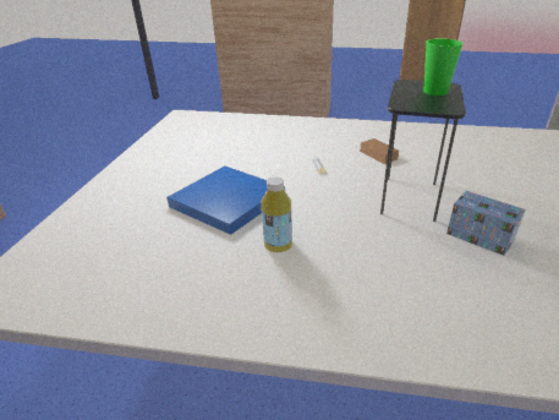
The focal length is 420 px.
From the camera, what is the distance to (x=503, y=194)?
3.122ft

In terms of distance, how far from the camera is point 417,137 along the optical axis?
1239mm

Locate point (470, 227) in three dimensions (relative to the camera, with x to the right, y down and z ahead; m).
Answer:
(0.371, 0.033, 0.786)

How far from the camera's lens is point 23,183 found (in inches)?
95.37

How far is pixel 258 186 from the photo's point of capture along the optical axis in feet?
3.162

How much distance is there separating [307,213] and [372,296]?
0.280m

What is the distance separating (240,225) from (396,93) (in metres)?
0.415

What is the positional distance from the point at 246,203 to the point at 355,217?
0.237 metres

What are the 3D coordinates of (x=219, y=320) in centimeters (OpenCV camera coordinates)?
(-9.5, 17.6, 66.1)

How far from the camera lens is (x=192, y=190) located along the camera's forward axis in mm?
960

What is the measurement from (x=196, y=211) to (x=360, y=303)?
405mm

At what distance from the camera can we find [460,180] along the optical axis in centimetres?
101.2

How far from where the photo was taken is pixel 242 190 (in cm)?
95.2

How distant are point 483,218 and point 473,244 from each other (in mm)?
63

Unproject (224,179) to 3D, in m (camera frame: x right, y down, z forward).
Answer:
(-0.129, -0.071, 0.999)

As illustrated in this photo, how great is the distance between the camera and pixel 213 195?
3.078 ft

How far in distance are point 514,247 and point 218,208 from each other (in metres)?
0.601

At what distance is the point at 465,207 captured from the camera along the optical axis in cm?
77.6
